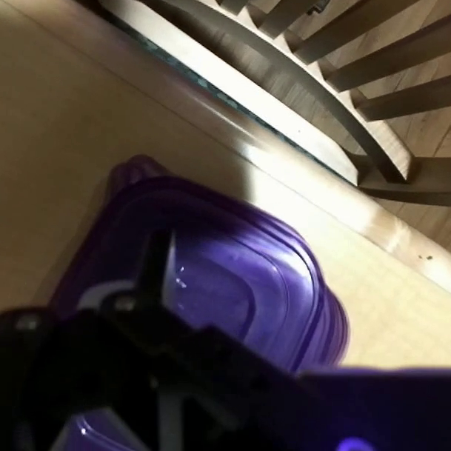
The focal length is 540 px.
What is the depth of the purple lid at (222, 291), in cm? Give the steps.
Actual span ~ 19.5 cm
Opposite edges: (91, 230), (343, 348)
Span in the image = sqrt((343 - 91)**2 + (348 - 230)**2) = 278 px
Distance = focal length * actual span / span in the image = 540 * 19.5 / 278 = 37.9 cm
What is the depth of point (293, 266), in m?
0.349
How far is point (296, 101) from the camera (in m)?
1.083
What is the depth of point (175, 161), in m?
0.368
